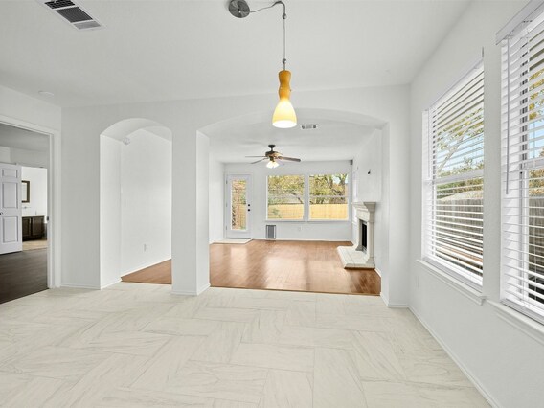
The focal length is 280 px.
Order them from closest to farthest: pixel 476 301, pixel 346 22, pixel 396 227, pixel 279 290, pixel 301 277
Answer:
pixel 476 301 → pixel 346 22 → pixel 396 227 → pixel 279 290 → pixel 301 277

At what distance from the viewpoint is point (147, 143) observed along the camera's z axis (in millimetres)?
5413

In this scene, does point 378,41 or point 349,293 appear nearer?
point 378,41

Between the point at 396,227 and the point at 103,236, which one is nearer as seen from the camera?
the point at 396,227

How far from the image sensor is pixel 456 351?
2.09 m

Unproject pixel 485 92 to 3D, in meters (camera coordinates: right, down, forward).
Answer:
(1.39, -0.72, 1.77)

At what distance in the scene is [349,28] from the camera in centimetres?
223

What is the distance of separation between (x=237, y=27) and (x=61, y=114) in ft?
11.1

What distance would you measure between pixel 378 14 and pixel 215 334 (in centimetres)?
300

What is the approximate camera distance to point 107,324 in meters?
2.93

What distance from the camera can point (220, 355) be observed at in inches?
90.0

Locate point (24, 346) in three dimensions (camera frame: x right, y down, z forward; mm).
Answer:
(-2116, 1220, 2502)

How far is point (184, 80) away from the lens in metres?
3.27

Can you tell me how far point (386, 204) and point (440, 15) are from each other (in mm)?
1940

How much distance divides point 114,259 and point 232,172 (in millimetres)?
5535

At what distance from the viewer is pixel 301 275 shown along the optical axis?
472 cm

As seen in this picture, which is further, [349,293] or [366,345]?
[349,293]

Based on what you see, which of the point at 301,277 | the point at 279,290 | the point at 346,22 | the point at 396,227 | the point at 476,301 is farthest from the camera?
the point at 301,277

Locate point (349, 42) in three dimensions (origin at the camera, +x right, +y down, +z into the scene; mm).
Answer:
(676, -1408, 2427)

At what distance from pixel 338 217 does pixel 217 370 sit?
23.7ft

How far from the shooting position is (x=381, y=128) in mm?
3603

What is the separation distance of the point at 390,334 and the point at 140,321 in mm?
2505

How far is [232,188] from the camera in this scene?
9.57 meters
